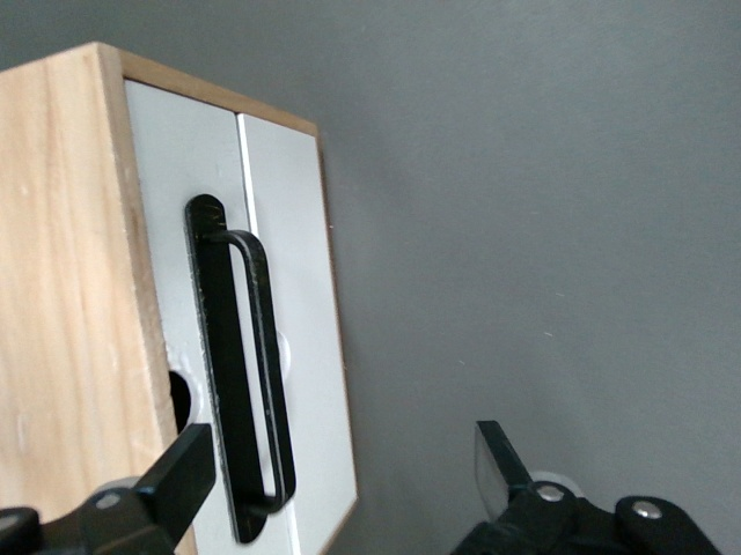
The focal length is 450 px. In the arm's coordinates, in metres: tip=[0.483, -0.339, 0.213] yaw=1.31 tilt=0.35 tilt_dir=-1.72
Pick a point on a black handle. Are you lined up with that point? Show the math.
Black handle: pixel (250, 503)
Spot straight below the gripper: (453, 324)
Offset right in the picture ≈ -0.087 m
Offset up in the picture ≈ -0.076 m
Picture right, in the arm's axes = (cos(yaw), sin(yaw)) = (cos(1.31), sin(1.31)) = (0.258, 0.966)
Picture up, in the arm's axes = (-sin(yaw), cos(yaw)) = (-0.966, 0.258)
Move = offset right × picture right + offset up × picture up = -0.087 × (0.258, 0.966) + (-0.076) × (-0.966, 0.258) = (0.051, -0.104) m
Target = tip + move = (0.483, -0.339) + (0.051, -0.104) = (0.534, -0.443) m
Length of the move = √(0.051² + (-0.104)²) = 0.116 m
Lined up (within 0.02 m)? 0.116 ≥ 0.02, so no
